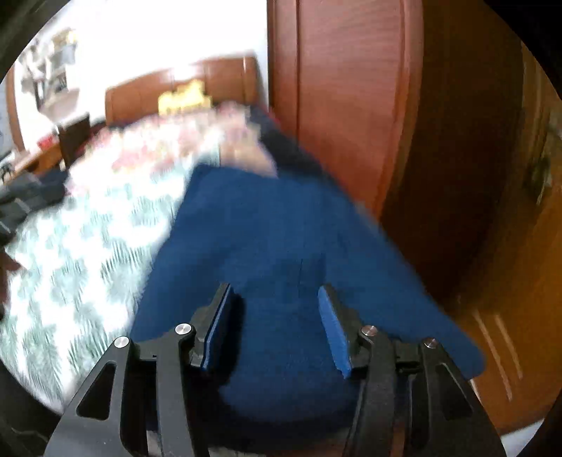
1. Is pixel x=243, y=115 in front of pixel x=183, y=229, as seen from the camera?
no
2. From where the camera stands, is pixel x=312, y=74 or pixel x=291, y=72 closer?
pixel x=312, y=74
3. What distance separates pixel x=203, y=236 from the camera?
17.3 centimetres
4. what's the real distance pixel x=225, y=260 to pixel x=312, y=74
76.9 centimetres
